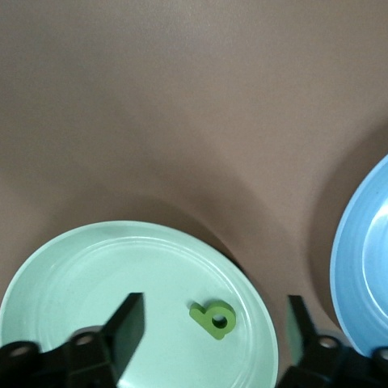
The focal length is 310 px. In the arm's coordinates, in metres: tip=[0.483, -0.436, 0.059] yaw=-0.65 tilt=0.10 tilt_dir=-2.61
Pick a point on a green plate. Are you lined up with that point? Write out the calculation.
Green plate: pixel (71, 265)
Going straight down, the gripper lands at: (222, 274)
Gap right in the image ≈ -0.109 m
Gap up in the image ≈ 0.004 m
Image right, in the arm's axes = (cos(yaw), sin(yaw)) = (cos(-0.65), sin(-0.65)) = (0.796, -0.605)
Image up, in the arm's axes = (-sin(yaw), cos(yaw)) = (0.605, 0.796)
Move = gap right × image right + gap up × image up = -0.109 × (0.796, -0.605) + 0.004 × (0.605, 0.796) = (-0.084, 0.069) m
New position = tip + move = (0.483, -0.436) + (-0.084, 0.069) = (0.399, -0.367) m
Length of the move = √((-0.084)² + 0.069²) = 0.109 m
Lined up (within 0.02 m)? 0.109 ≥ 0.02, so no
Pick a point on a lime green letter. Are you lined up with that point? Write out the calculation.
Lime green letter: pixel (215, 317)
Going straight down, the gripper lands at: (222, 274)
Gap right in the image ≈ -0.006 m
Gap up in the image ≈ -0.036 m
Image right, in the arm's axes = (cos(yaw), sin(yaw)) = (cos(-0.65), sin(-0.65)) = (0.796, -0.605)
Image up, in the arm's axes = (-sin(yaw), cos(yaw)) = (0.605, 0.796)
Move = gap right × image right + gap up × image up = -0.006 × (0.796, -0.605) + (-0.036) × (0.605, 0.796) = (-0.027, -0.025) m
New position = tip + move = (0.483, -0.436) + (-0.027, -0.025) = (0.456, -0.461) m
Length of the move = √((-0.027)² + (-0.025)²) = 0.037 m
Lined up (within 0.02 m)? 0.037 ≥ 0.02, so no
